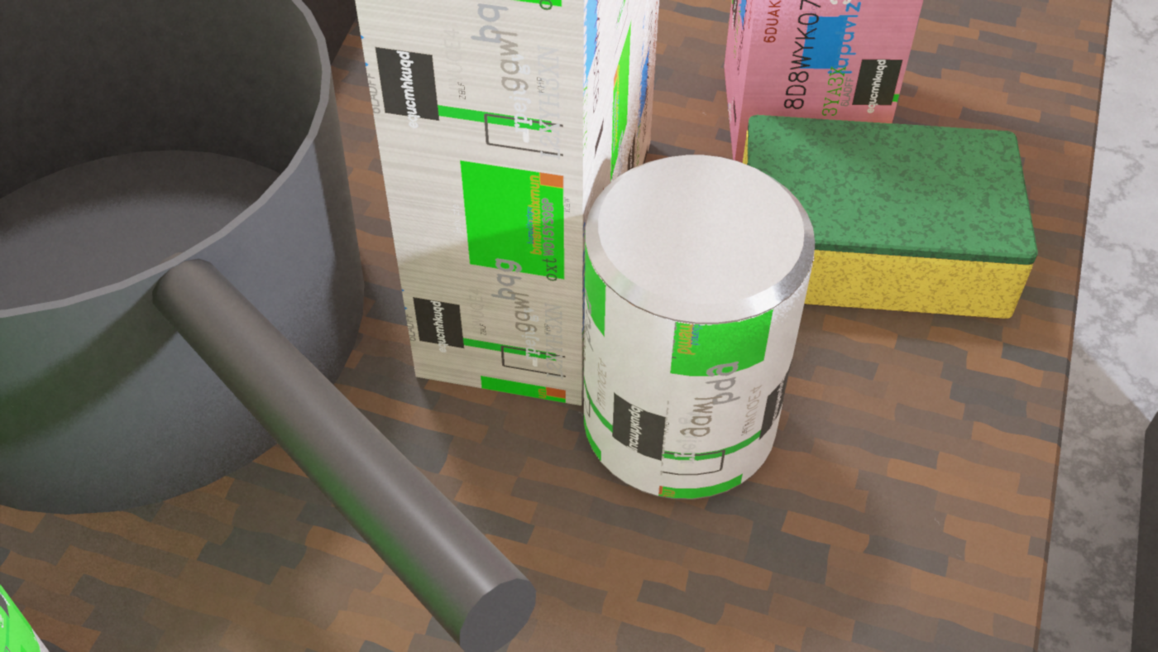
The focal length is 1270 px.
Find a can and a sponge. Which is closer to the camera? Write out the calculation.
Can: pixel (691, 322), depth: about 38.7 cm
Sponge: pixel (905, 212), depth: about 50.9 cm
Comparison: 38.7 < 50.9
Closer to the camera: can
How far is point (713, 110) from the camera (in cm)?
60.7
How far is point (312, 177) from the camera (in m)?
0.431
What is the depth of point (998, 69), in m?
0.627
